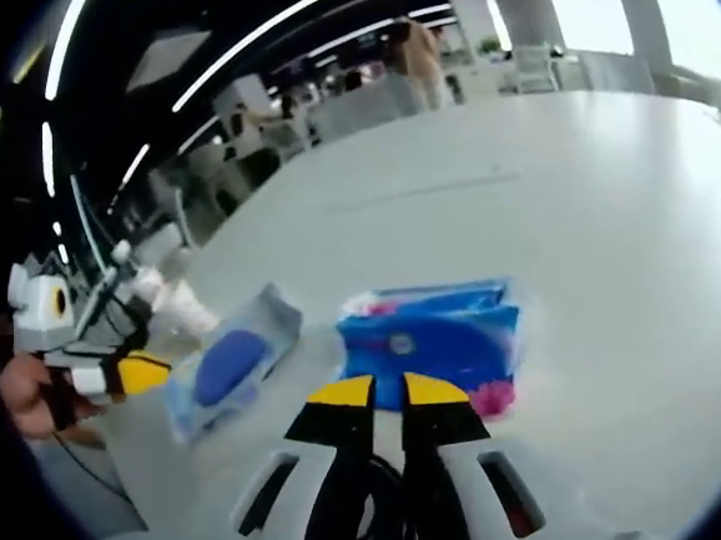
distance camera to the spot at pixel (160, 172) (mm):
2966
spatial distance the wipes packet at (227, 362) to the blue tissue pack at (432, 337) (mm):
211
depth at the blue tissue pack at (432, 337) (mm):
171
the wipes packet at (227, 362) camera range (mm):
245
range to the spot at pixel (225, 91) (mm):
2699
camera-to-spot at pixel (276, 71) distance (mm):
2678
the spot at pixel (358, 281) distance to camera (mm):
276
